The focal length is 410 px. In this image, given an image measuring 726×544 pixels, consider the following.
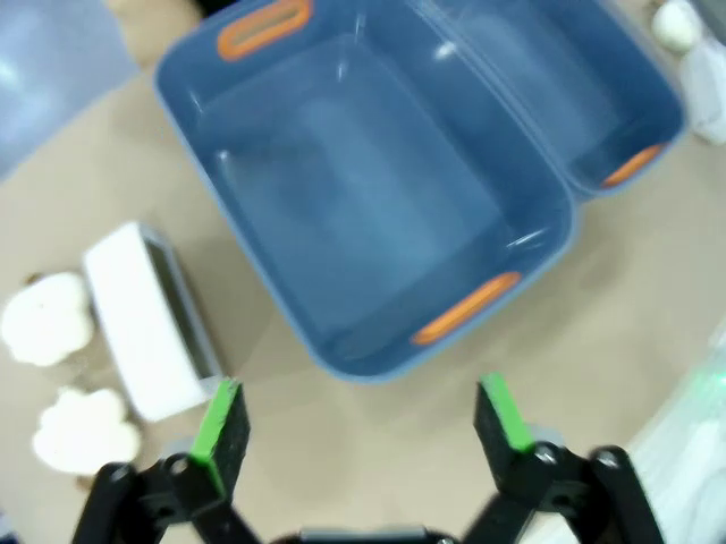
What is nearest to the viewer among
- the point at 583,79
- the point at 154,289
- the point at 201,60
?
the point at 154,289

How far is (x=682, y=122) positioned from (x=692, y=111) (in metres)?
0.204

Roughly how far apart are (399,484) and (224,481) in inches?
9.72

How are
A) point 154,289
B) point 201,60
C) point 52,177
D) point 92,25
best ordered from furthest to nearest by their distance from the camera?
point 92,25 > point 52,177 > point 201,60 > point 154,289

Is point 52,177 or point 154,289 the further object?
point 52,177

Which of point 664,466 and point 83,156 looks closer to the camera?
point 83,156

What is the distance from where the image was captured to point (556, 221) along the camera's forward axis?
26.7 centimetres

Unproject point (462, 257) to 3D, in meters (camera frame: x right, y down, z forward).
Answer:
(0.082, -0.017, 0.331)

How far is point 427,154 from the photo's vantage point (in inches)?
13.44

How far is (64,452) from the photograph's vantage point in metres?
0.247

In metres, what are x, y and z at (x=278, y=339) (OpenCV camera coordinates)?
(-0.066, 0.048, 0.317)

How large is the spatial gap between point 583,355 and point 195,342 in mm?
333

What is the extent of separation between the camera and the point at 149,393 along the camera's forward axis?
0.234m

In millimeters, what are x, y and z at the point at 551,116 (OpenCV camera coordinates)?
(190, -163, 363)

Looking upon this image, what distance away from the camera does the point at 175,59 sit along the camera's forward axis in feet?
0.826

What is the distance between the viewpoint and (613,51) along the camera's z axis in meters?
0.316

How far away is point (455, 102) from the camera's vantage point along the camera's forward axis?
1.005 ft

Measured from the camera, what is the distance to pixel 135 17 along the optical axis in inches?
12.92

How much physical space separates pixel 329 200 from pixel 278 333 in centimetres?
11.5

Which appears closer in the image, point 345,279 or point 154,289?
point 154,289

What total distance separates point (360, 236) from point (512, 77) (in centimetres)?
23.2

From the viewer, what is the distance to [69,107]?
1100mm

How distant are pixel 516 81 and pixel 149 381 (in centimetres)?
41.6
